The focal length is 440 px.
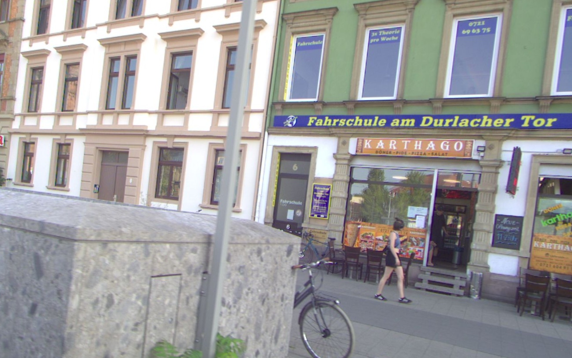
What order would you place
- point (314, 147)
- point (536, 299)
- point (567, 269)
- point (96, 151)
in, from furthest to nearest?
point (96, 151) > point (314, 147) > point (567, 269) > point (536, 299)

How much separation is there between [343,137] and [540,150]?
16.0ft

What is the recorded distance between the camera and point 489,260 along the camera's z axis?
11.5m

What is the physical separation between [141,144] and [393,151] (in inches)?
373

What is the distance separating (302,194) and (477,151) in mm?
4966

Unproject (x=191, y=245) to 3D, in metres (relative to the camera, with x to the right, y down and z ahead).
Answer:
(-0.66, 0.44, 2.95)

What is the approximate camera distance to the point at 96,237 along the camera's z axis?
2.20m

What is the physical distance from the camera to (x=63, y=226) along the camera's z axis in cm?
215

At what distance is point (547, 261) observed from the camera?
1129 centimetres

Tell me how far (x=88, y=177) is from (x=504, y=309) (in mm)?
15356

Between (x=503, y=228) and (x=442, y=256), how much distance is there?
16.8 ft

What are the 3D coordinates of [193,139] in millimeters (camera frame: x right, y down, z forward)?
(-3367, -1385, 15701)

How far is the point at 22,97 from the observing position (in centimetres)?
2027

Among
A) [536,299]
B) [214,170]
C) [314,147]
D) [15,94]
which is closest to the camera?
[536,299]

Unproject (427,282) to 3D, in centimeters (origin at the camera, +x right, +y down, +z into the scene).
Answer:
(360, 257, 1155)

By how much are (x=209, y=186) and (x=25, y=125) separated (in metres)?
11.3

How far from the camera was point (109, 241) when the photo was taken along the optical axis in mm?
2260

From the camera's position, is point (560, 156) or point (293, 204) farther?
point (293, 204)

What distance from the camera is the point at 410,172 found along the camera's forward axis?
602 inches

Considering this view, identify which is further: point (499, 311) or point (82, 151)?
point (82, 151)

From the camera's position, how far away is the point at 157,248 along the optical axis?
2623 mm

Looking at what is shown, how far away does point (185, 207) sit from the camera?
51.0 feet
